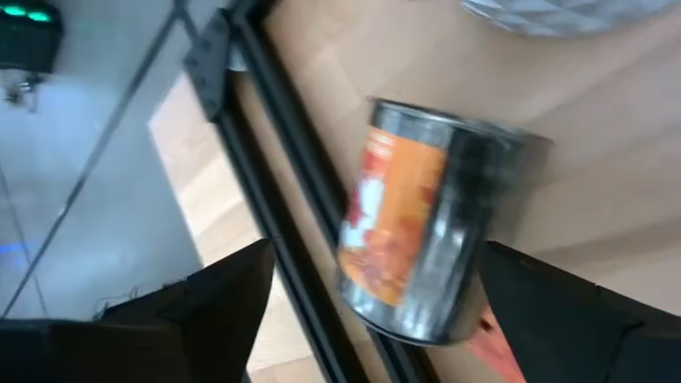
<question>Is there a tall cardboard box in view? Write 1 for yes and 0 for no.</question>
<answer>0</answer>
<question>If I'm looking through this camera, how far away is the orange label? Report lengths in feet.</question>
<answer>It's roughly 0.4 ft from the lens.</answer>
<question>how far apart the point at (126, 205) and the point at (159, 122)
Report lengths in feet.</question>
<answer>Around 8.0 ft.</answer>
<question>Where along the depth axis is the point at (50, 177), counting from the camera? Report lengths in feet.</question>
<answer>Close to 10.5 ft.</answer>
